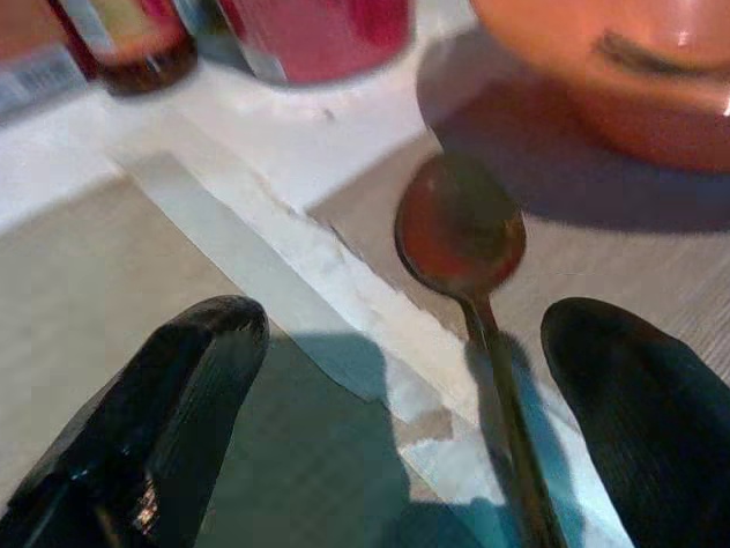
depth to the spot at x=245, y=250 ... 18.5 cm
the spot at x=206, y=414 camera distance ... 7.3 cm
the spot at x=407, y=280 camera distance ... 16.2 cm
